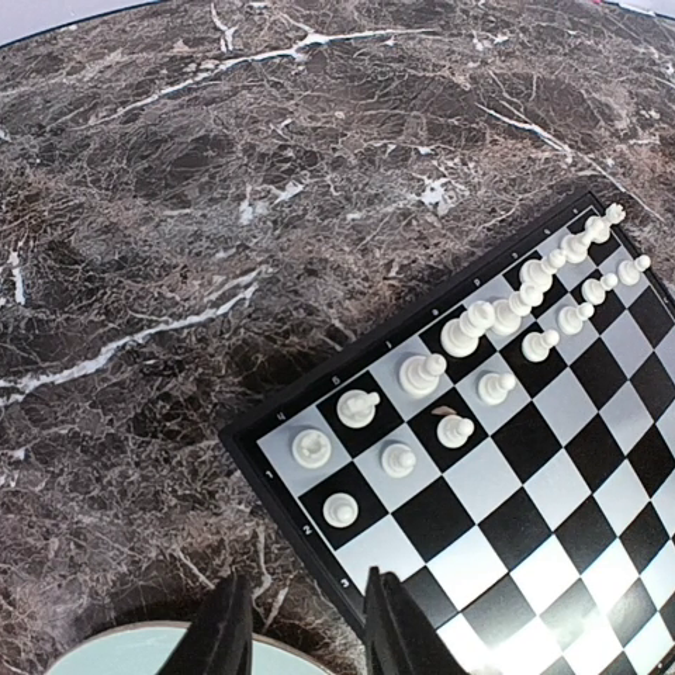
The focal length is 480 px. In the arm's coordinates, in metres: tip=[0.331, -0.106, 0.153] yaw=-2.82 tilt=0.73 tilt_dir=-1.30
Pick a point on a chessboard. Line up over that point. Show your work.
Chessboard: at (554, 528)
Going straight down, the gripper lands at: (296, 537)
Gap right in the picture ≈ 0.134 m
Gap up in the picture ≈ -0.007 m
Picture right, in the arm's axes = (cos(yaw), sin(yaw)) = (cos(-2.82), sin(-2.82)) = (-0.949, -0.316)
Picture up, in the arm's axes = (-sin(yaw), cos(yaw)) = (0.316, -0.949)
Move = gap right * picture right + gap up * picture up = 0.134 * (-0.949, -0.316) + (-0.007) * (0.316, -0.949) = (-0.129, -0.036) m
Goal = tip + move = (0.331, -0.106) + (-0.129, -0.036) = (0.202, -0.142) m
Length of the move = sqrt((-0.129)^2 + (-0.036)^2) = 0.134 m
Lined up to begin with (within 0.02 m)? 0.134 >= 0.02, so no
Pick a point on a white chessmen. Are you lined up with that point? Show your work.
White chessmen: at (419, 371)
Going straight down, the gripper lands at: (296, 537)
Gap right in the picture ≈ 0.059 m
Gap up in the picture ≈ 0.076 m
Picture right, in the arm's axes = (cos(yaw), sin(yaw)) = (cos(-2.82), sin(-2.82)) = (-0.949, -0.316)
Picture up, in the arm's axes = (-sin(yaw), cos(yaw)) = (0.316, -0.949)
Move = gap right * picture right + gap up * picture up = 0.059 * (-0.949, -0.316) + 0.076 * (0.316, -0.949) = (-0.032, -0.091) m
Goal = tip + move = (0.331, -0.106) + (-0.032, -0.091) = (0.299, -0.197) m
Length of the move = sqrt((-0.032)^2 + (-0.091)^2) = 0.096 m
Lined up (within 0.02 m)? 0.096 >= 0.02, so no
